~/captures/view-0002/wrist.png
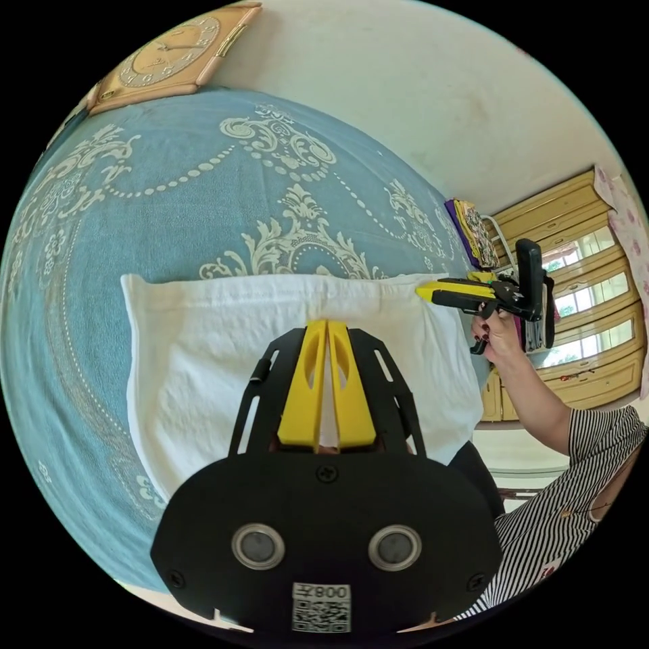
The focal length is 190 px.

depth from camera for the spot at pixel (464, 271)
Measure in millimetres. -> Estimated at 872 mm.
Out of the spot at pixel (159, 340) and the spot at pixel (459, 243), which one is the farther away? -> It's the spot at pixel (459, 243).
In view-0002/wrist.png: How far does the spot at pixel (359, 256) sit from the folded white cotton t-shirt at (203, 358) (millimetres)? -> Roughly 341 mm in a straight line.
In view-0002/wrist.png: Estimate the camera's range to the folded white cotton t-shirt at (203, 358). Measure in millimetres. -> Estimated at 186 mm.
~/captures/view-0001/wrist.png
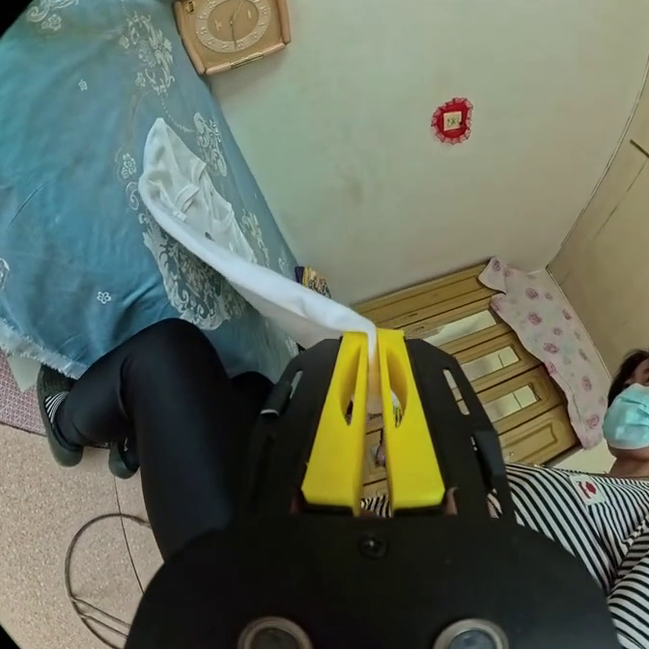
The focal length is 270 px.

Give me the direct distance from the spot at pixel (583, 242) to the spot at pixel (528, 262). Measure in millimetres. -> 937 mm or so.
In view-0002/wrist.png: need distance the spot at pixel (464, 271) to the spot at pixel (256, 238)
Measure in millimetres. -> They're about 1094 mm apart.
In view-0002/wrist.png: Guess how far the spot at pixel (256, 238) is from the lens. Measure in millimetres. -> 262 mm or so.
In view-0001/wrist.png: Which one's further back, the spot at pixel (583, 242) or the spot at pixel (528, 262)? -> The spot at pixel (528, 262) is further.
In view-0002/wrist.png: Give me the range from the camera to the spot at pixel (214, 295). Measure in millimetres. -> Looks like 213 mm.
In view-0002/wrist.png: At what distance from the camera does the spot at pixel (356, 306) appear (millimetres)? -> Its depth is about 327 mm.
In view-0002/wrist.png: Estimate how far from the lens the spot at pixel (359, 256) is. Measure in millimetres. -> 378 mm from the camera.
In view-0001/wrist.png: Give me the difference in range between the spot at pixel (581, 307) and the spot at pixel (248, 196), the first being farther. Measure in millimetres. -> The spot at pixel (581, 307) sits 1072 mm further back.
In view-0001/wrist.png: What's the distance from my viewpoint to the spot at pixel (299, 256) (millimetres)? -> Approximately 2589 mm.
